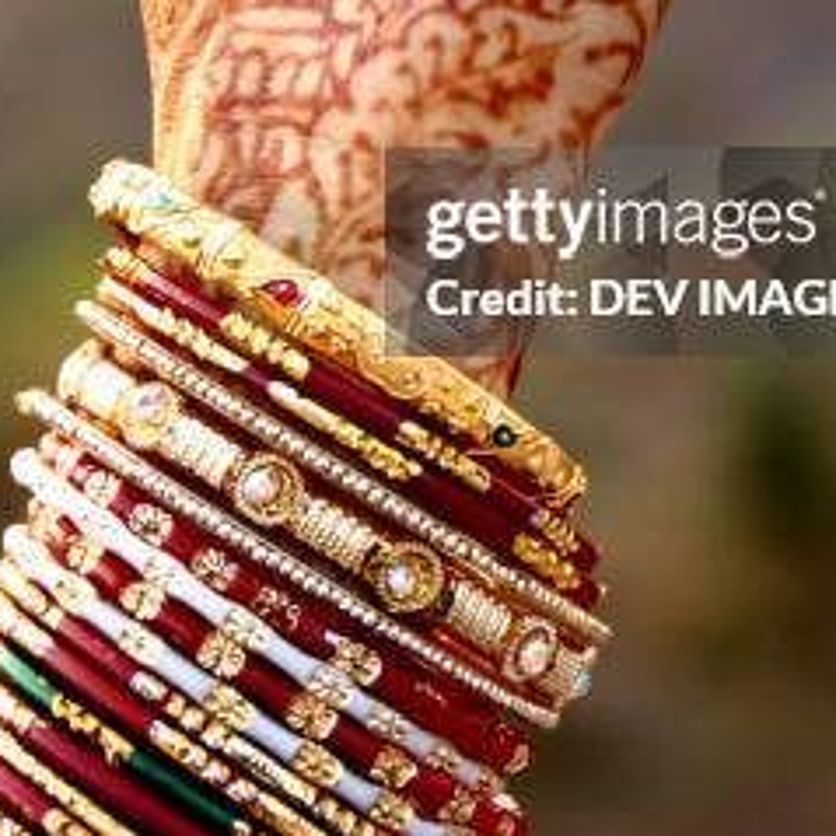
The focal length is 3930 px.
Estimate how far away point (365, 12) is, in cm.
44.1
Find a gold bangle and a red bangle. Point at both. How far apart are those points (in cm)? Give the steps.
Gold bangle: pixel (281, 564), depth ~ 42.3 cm
Red bangle: pixel (376, 418), depth ~ 42.0 cm
Gap in the image plane ~ 1.9 cm
Depth gap = 42.3 - 42.0 = 0.3 cm
Total distance = sqrt(gap in the image plane**2 + depth gap**2) = sqrt(1.9**2 + 0.3**2) = 1.9 cm
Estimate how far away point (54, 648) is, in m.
0.429
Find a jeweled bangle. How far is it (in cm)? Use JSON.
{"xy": [327, 526], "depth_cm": 42.2}
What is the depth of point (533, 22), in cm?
43.4
